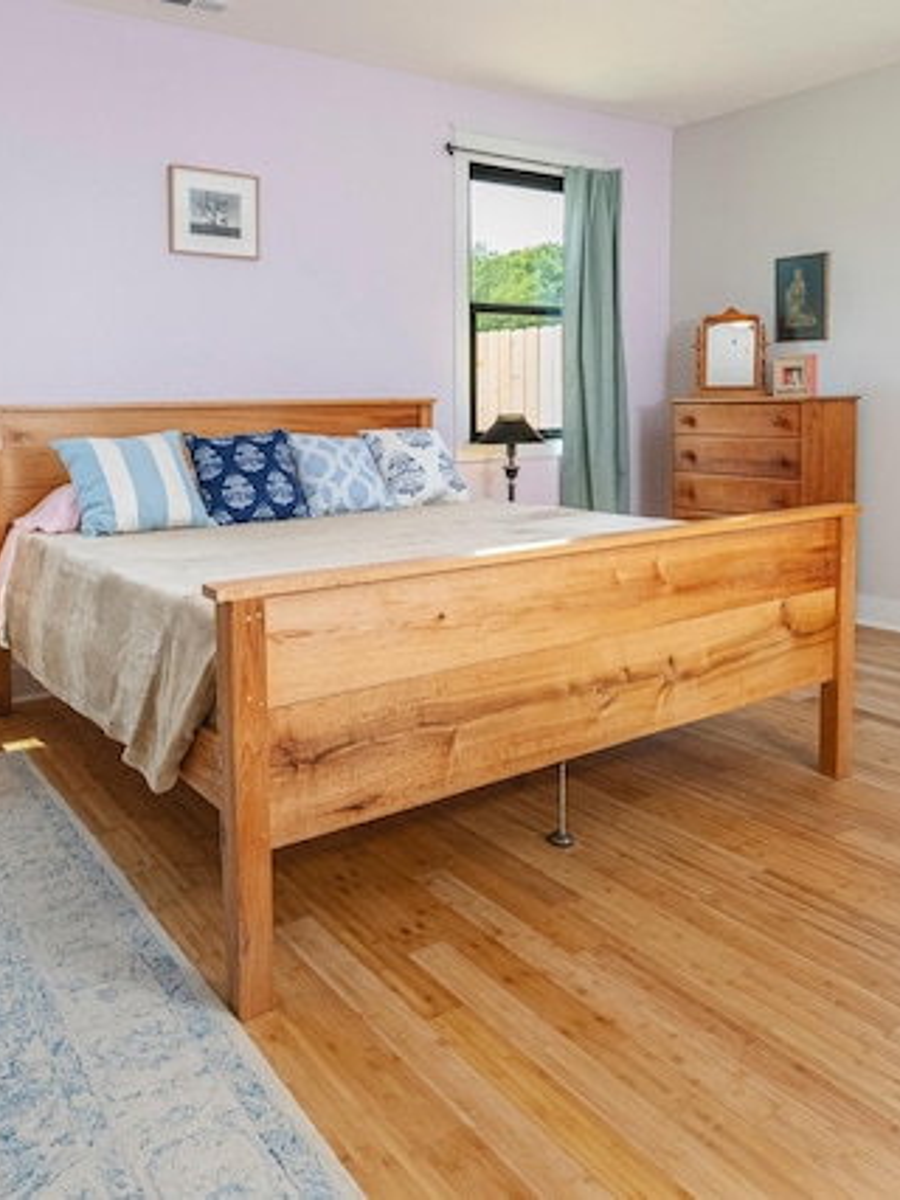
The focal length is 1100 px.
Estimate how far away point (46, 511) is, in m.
3.575
